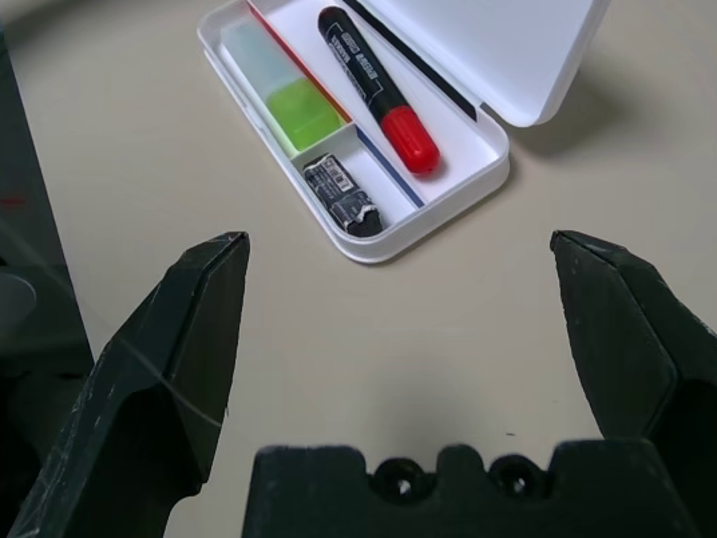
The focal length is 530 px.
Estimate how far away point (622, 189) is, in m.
0.216
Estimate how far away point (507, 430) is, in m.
0.177
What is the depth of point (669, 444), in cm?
8.1
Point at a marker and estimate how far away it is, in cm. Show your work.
Pixel: (372, 80)
Opposite edges: (364, 99), (392, 81)
Size in the image = sqrt((392 - 364)**2 + (99 - 81)**2) = 33 px
Physical size ~ 1.6 cm
Depth = focal length * physical size / size in the image = 530 * 1.6 / 33 = 25.7 cm
